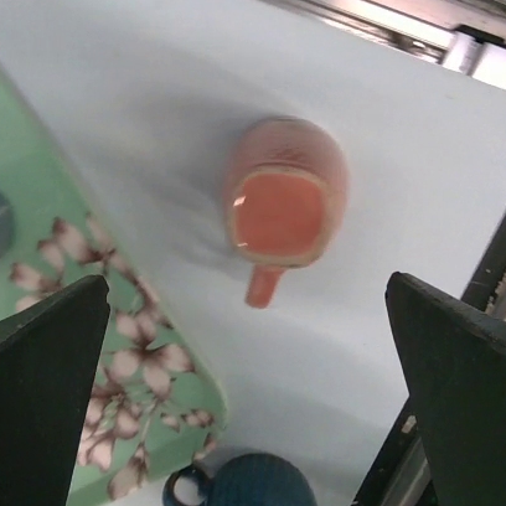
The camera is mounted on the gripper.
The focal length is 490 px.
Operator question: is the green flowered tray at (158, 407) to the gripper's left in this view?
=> yep
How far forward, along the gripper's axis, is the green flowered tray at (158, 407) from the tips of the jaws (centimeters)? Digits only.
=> 3.2
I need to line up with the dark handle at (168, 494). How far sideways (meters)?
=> left 0.051
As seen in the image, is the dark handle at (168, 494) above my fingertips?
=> nope
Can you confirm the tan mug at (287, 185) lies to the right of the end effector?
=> yep
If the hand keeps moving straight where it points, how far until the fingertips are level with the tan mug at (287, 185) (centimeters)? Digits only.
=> 5.1
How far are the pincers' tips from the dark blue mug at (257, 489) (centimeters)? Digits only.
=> 21.0
